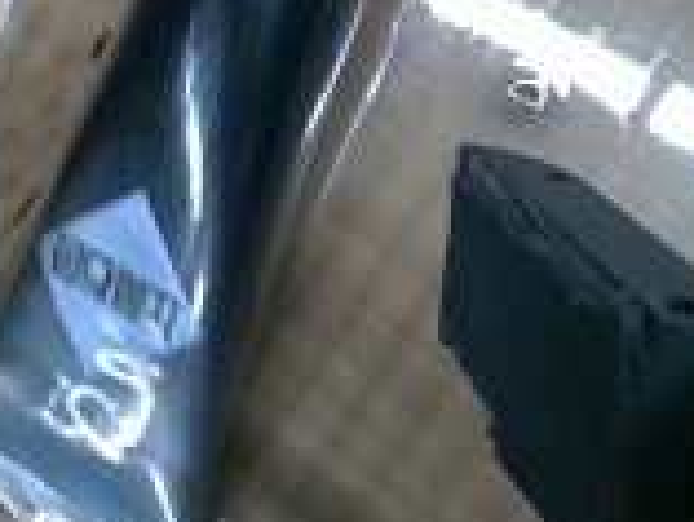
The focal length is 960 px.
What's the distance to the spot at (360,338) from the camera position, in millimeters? 193 mm
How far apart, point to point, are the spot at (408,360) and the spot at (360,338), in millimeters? 10 mm
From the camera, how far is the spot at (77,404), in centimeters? 18.1 cm
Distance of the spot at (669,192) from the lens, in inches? 7.3 in
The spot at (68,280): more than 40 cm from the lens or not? no
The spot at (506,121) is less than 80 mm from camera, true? no
